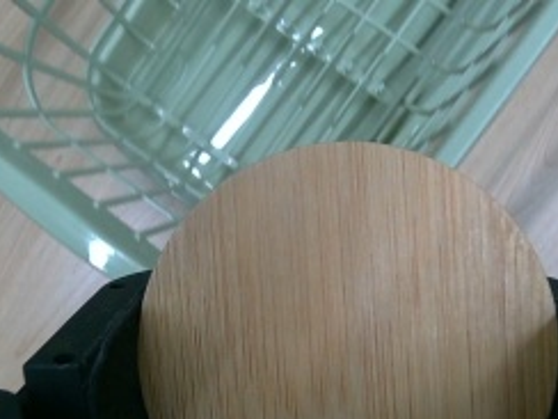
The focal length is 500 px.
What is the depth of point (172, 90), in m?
0.33
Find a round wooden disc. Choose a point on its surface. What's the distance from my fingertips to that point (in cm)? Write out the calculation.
Where the fingertips would meet: pixel (326, 308), depth ≈ 11.4 cm
Round wooden disc: pixel (348, 351), depth ≈ 7.1 cm
Ahead = object depth - fingertip depth = 7.1 - 11.4 = -4.3 cm
Right of the fingertips ≈ 0.0 cm
Down from the fingertips ≈ 0.3 cm
Straight-line distance = sqrt(ahead^2 + right^2 + down^2) = sqrt((-4.3)^2 + 0.0^2 + 0.3^2) = 4.3 cm
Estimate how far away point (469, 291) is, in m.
0.07
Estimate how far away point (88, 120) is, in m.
0.36
